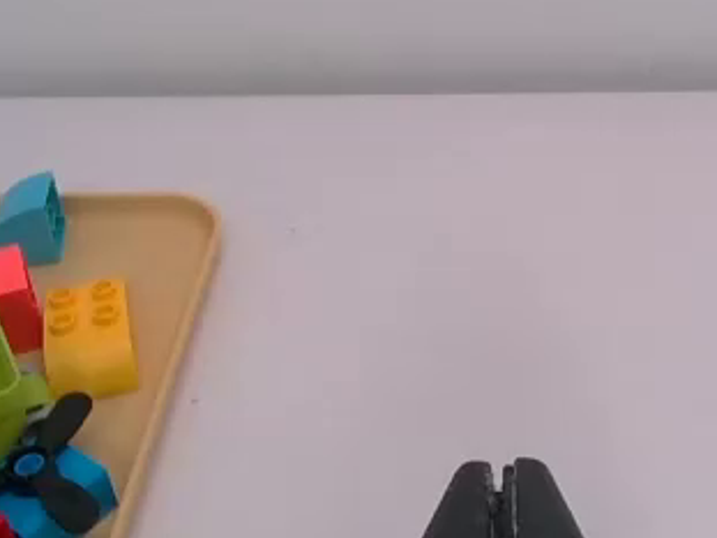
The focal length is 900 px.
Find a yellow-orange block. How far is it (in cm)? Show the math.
Position in the image: (88, 329)
Endpoints: (44, 346), (130, 334)
Size in pixels = √((130 − 44)² + (346 − 334)²) = 87 px
Actual size ≈ 3.2 cm
Distance = focal length × actual size ÷ size in pixels = 900 × 3.2 ÷ 87 = 33.1 cm
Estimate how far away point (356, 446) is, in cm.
33.2
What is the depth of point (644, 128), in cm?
53.0
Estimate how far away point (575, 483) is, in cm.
32.0
